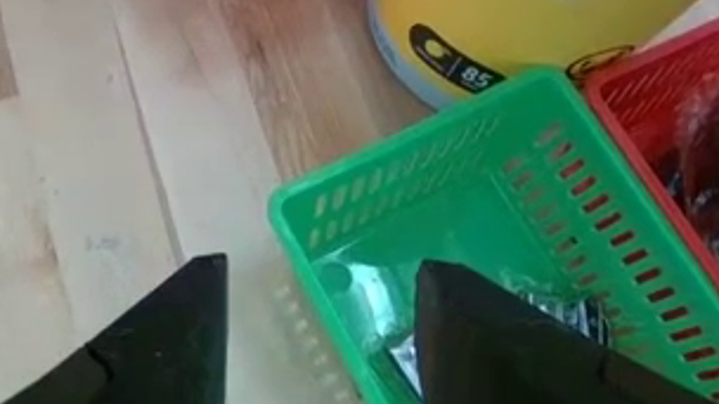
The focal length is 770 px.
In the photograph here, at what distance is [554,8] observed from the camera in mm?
239

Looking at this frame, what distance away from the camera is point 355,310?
0.921 feet

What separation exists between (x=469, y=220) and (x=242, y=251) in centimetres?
8.7

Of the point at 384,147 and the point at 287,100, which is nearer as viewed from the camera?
the point at 384,147

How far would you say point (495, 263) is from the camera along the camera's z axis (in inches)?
11.80

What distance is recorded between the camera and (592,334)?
0.29 metres

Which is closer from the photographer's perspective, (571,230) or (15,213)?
(15,213)

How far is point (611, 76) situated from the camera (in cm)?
27.2

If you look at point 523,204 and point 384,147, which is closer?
point 384,147

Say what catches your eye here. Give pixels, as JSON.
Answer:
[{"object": "green mesh basket", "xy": [533, 291]}]

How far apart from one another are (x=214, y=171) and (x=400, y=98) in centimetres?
8.3

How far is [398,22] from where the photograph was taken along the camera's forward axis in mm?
295

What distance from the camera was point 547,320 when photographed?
0.09 m

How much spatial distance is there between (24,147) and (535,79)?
0.18 m

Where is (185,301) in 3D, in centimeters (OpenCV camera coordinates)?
(-2.0, 1.1, 8.7)

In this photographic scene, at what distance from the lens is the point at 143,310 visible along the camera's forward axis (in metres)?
0.08

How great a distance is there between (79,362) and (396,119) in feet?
0.82

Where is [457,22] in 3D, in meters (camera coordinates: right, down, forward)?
(0.033, -0.061, 0.266)
